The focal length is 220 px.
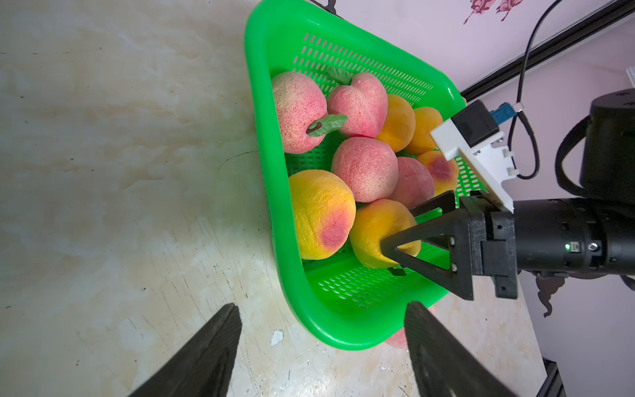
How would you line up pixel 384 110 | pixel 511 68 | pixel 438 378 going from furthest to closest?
pixel 511 68 > pixel 384 110 > pixel 438 378

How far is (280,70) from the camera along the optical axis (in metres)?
0.224

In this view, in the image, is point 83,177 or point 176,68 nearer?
point 83,177

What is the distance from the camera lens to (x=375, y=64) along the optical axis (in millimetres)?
265

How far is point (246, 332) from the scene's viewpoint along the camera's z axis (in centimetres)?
19.1

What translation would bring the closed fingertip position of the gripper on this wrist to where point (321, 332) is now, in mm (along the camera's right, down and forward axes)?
(1, 27, 35)

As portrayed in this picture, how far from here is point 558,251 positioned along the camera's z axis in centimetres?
16.6

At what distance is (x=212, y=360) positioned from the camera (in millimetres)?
75

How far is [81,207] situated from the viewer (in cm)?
15.3

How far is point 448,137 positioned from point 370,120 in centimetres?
8.9

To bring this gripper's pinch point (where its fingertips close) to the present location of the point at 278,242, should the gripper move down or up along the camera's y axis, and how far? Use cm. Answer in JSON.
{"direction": "up", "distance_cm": 2.2}

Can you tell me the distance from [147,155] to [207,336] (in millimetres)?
167

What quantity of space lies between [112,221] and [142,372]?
0.100 meters

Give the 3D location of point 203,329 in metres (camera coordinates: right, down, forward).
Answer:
(-0.040, 0.045, 0.077)

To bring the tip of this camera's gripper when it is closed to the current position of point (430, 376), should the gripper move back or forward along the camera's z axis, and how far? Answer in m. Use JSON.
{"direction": "back", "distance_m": 0.019}

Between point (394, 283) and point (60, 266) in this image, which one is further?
point (394, 283)

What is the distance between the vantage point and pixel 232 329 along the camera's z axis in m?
0.090

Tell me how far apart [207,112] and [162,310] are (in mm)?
166

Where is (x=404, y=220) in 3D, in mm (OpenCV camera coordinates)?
(85, 27, 222)

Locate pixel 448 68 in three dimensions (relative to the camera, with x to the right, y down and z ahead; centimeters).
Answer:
(36.6, -32.4, 62.5)

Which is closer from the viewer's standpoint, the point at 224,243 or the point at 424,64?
the point at 224,243

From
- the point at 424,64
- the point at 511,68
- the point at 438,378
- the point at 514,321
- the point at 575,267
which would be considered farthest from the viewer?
the point at 511,68

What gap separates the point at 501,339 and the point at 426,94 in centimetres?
46.8

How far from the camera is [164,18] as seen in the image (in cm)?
21.9

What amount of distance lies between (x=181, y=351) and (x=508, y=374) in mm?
602

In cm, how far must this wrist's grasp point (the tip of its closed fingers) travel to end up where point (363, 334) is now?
6.8

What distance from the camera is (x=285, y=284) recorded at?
0.130 metres
